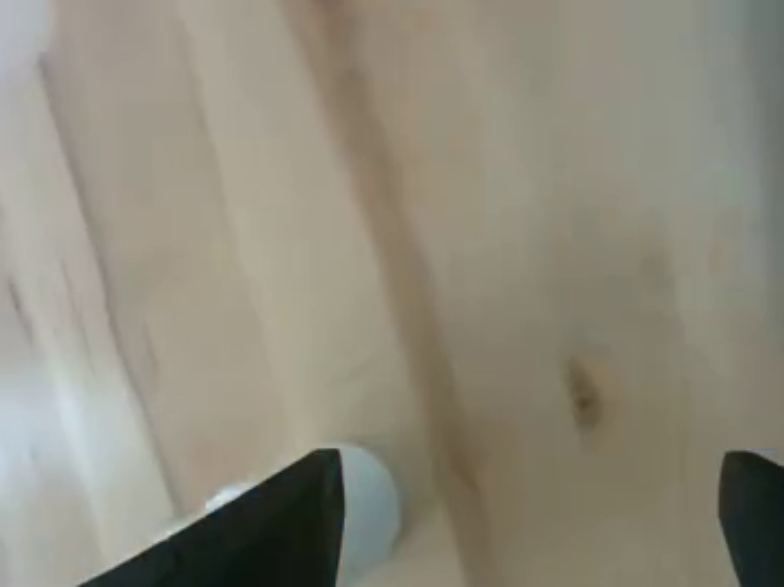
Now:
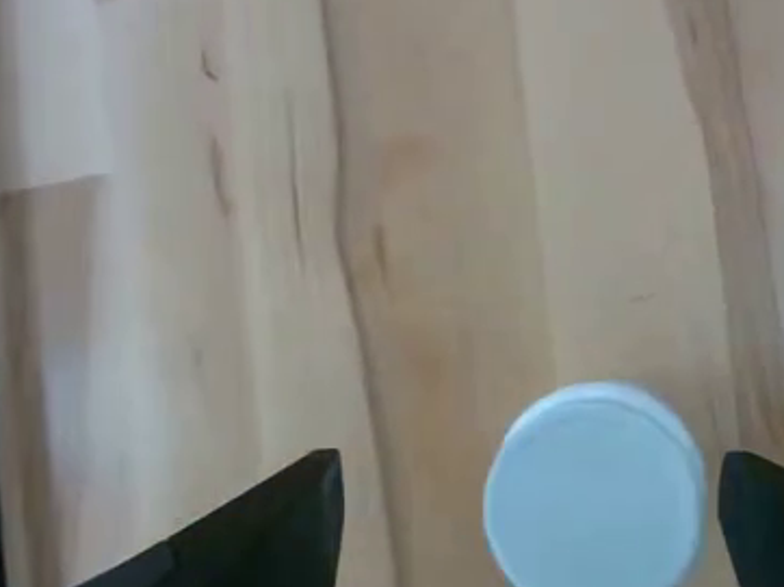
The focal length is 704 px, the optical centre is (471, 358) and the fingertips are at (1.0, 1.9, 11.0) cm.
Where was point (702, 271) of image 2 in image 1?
[388, 347]
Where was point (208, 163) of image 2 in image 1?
[8, 294]
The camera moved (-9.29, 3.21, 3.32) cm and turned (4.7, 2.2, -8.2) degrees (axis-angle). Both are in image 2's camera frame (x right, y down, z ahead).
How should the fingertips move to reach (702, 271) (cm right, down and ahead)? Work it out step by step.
Same point in image 1: (388, 347)
Lens distortion: small
Without the rotation = (388, 347) rotated by (-4.7, -2.2, 8.2) degrees = (359, 391)
Shift in x = 359 - 702 = -343 px
Pixels from centre = 359 - 471 = -112 px
Depth = (focal length * move right - pixels from centre * move ahead) / shift = (704 * (-9.29) - (-112) * 3.32) / (-343) = (-6540.16 - (-371.84)) / (-343) = -6168.32 / (-343) = 18.0 cm
Right of the camera = (x - centre x) * depth / focal length = (702 - 471) * 18.0 / 704 = 5.9 cm
Down from the camera = (y - centre y) * depth / focal length = (271 - 358) * 18.0 / 704 = -2.2 cm
From the fingertips = (right, down, depth) - fingertips = (5.9, -2.2, 18.0) - (1.0, 1.9, 11.0) = (4.9, -4.1, 7.0) cm
Is that point where the fingertips would close? no
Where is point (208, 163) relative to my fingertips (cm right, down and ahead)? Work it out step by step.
Same point in image 1: (8, 294)
Lens distortion: small
Without the rotation = (8, 294) rotated by (-4.7, -2.2, 8.2) degrees = (-18, 282)
Shift in x = -18 - 208 = -226 px
Pixels from centre = -18 - 471 = -489 px
Depth = (focal length * move right - pixels from centre * move ahead) / shift = (704 * (-9.29) - (-489) * 3.32) / (-226) = (-6540.16 - (-1623.48)) / (-226) = -4916.68 / (-226) = 21.8 cm
Right of the camera = (x - centre x) * depth / focal length = (208 - 471) * 21.8 / 704 = -8.1 cm
Down from the camera = (y - centre y) * depth / focal length = (163 - 358) * 21.8 / 704 = -6.0 cm
From the fingertips = (right, down, depth) - fingertips = (-8.1, -6.0, 21.8) - (1.0, 1.9, 11.0) = (-9.1, -7.9, 10.8) cm
Is that point where the fingertips would close? no
